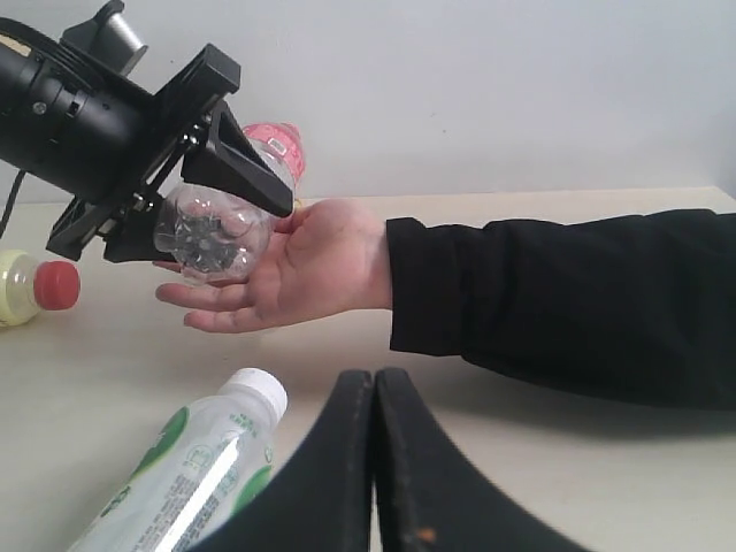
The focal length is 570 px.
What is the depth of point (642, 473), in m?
0.351
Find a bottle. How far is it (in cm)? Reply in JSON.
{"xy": [205, 466], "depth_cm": 26.3}
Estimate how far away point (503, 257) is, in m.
0.338
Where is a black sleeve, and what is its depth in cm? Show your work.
Position in the image: (614, 307)
Edge pixels: (561, 225), (561, 388)
Apparent size = 388 − 225 = 163 px
Actual size ≈ 9.8 cm
Distance = focal length × actual size ÷ apparent size = 570 × 9.8 ÷ 163 = 34.3 cm
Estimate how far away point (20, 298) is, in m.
0.458
